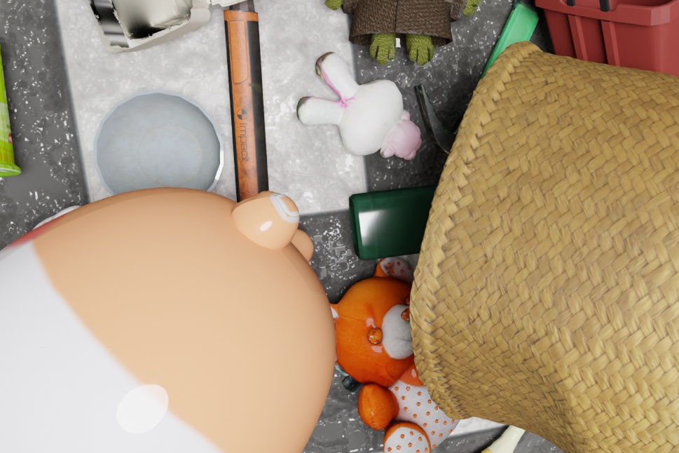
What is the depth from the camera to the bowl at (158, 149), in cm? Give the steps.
Opposite edges: (94, 144), (221, 144)
Physical span parallel to the image plane ≈ 11.1 cm
Span in pixels = 221 − 94 = 127 px
Focal length ≈ 640 px
Distance from the camera = focal length × physical span ÷ span in pixels = 640 × 11.1 ÷ 127 = 55.9 cm
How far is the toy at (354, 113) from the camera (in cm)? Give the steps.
Opposite edges: (300, 98), (415, 156)
Physical span parallel to the image plane ≈ 11.9 cm
Span in pixels = √((415 − 300)² + (156 − 98)²) = 129 px
Distance from the camera = focal length × physical span ÷ span in pixels = 640 × 11.9 ÷ 129 = 59.0 cm
